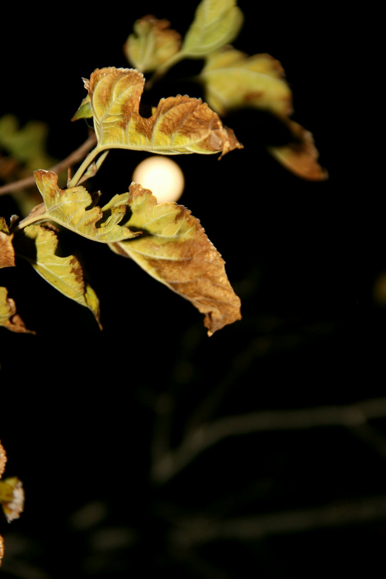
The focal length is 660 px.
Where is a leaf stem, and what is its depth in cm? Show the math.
Position in the image: (83, 167)
Edge pixels: (68, 188), (98, 147)
Apparent size = √((98 - 68)² + (188 - 147)²) = 51 px
Real size ≈ 2.6 cm
Distance from the camera = focal length × real size / apparent size = 660 × 2.6 / 51 = 33.6 cm
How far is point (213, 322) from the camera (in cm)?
35.0
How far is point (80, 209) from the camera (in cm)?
32.2
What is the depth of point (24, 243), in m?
0.344
